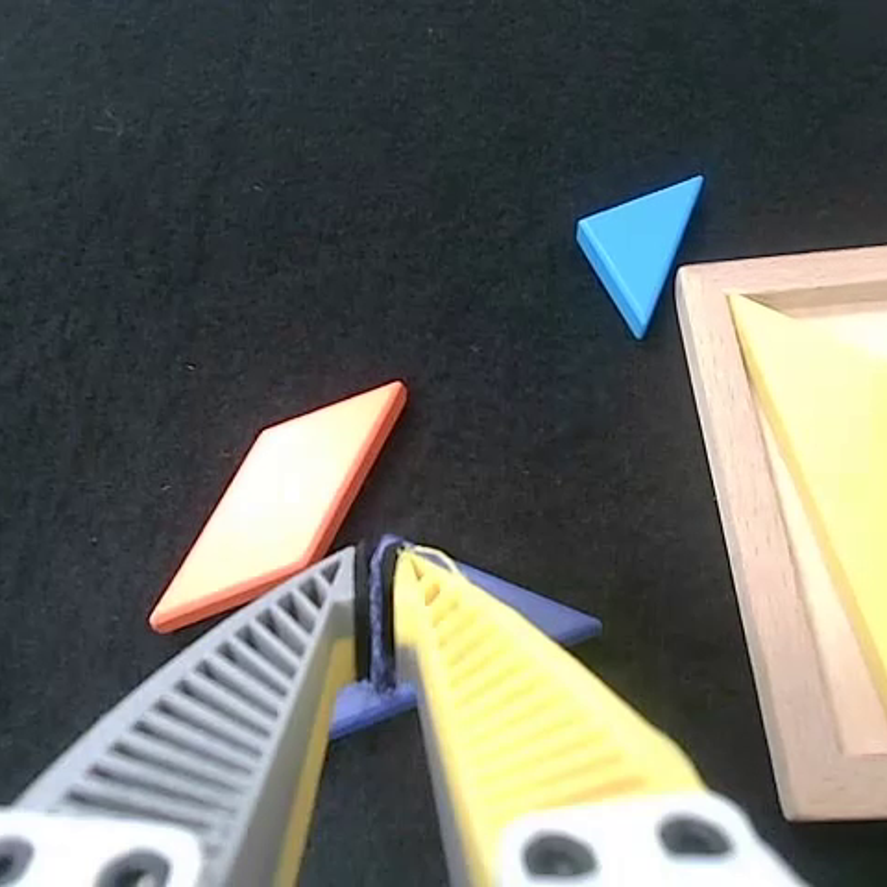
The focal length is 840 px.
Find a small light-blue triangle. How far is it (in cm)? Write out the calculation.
Pixel: (640, 243)
Opposite edges: (576, 224), (675, 260)
Size in the image = sqrt((675 - 576)**2 + (260 - 224)**2) = 105 px
Actual size ~ 2.5 cm
Distance = focal length * actual size / size in the image = 840 * 2.5 / 105 = 20.0 cm
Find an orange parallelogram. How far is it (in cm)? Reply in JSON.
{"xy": [285, 503], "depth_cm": 18.6}
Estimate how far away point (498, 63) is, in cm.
24.3
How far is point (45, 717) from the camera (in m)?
0.181
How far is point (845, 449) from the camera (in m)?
0.173
